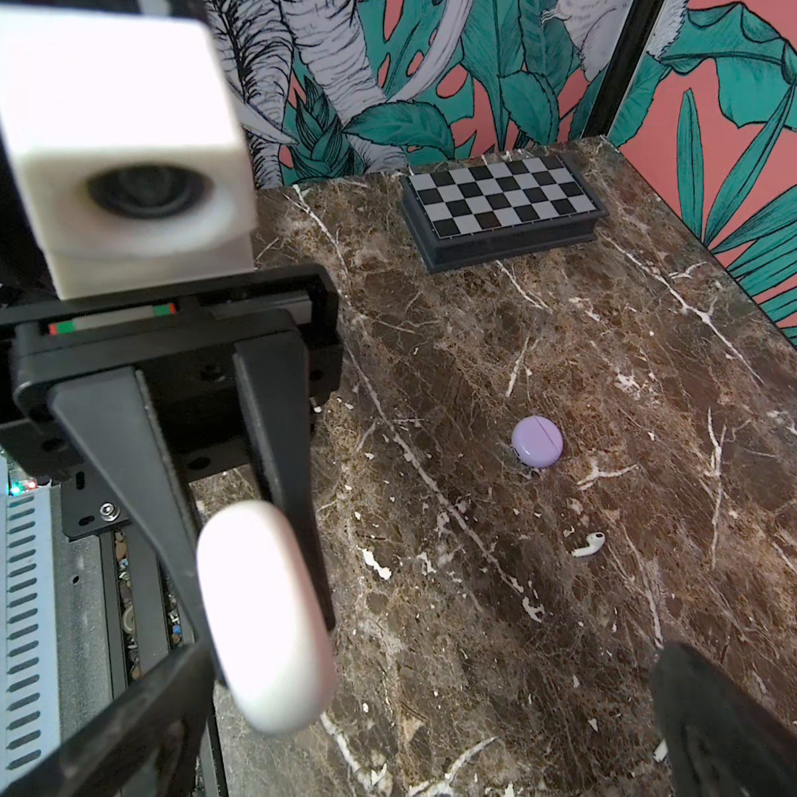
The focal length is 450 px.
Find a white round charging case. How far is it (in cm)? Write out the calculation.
Position in the image: (267, 615)
Edges: (211, 635), (317, 599)
Apparent size = √((317 - 211)² + (635 - 599)²) = 112 px
Physical size ≈ 2.2 cm
Distance from the camera = focal length × physical size / apparent size = 450 × 2.2 / 112 = 8.8 cm
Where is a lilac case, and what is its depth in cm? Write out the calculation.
Position in the image: (536, 443)
Edges: (513, 430), (561, 454)
Apparent size = √((561 - 513)² + (454 - 430)²) = 54 px
Physical size ≈ 5.1 cm
Distance from the camera = focal length × physical size / apparent size = 450 × 5.1 / 54 = 42.5 cm
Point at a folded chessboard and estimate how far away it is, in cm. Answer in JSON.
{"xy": [503, 200], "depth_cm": 57.1}
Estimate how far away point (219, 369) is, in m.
0.136
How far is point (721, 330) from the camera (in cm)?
56.1
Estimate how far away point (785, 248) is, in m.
0.576
